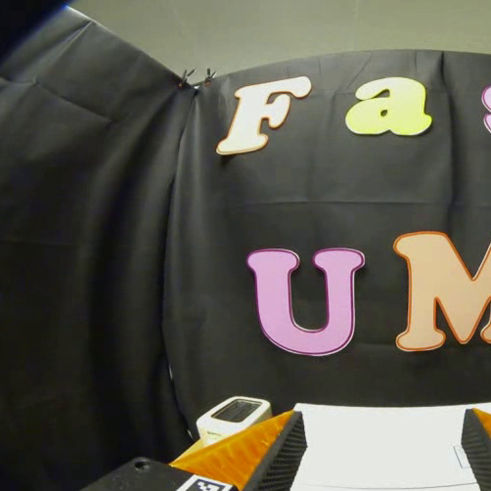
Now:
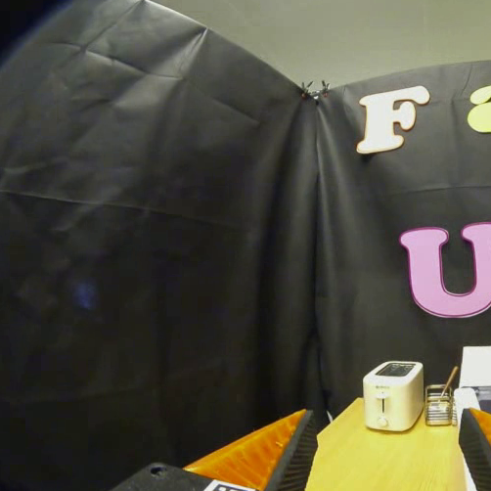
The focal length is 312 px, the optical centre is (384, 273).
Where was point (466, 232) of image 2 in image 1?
[318, 258]
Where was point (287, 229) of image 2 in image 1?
[130, 244]
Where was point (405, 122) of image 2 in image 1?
[274, 119]
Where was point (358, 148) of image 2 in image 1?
[218, 148]
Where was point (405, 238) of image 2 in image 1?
[252, 260]
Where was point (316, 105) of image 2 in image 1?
[194, 95]
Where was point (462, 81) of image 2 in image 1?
[353, 72]
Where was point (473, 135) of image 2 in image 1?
[348, 137]
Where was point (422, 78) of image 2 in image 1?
[309, 68]
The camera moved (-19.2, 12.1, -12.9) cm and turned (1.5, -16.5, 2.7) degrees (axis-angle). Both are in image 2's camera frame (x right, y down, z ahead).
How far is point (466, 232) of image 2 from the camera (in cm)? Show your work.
In image 1: (318, 258)
Lens distortion: too large to triangulate
Estimated depth ≈ 92.0 cm
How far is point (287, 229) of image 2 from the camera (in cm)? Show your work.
In image 1: (130, 244)
Lens distortion: too large to triangulate
Estimated depth ≈ 100.2 cm
